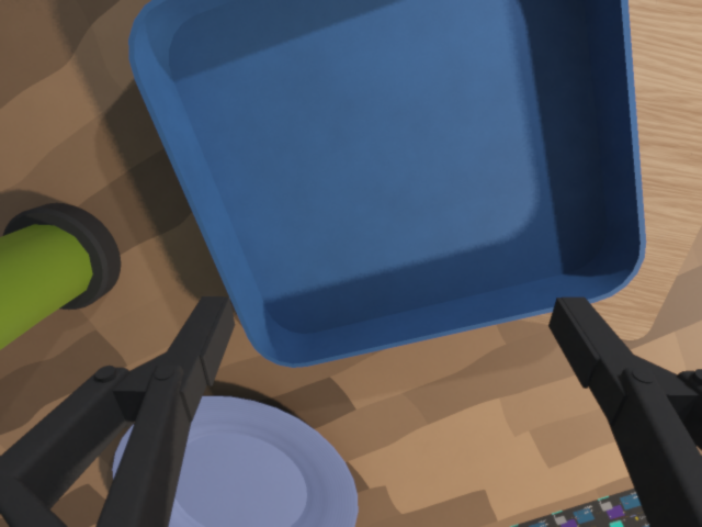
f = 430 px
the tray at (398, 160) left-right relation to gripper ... Right.
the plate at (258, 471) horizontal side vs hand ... Left.
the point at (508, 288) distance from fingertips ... 240 mm.
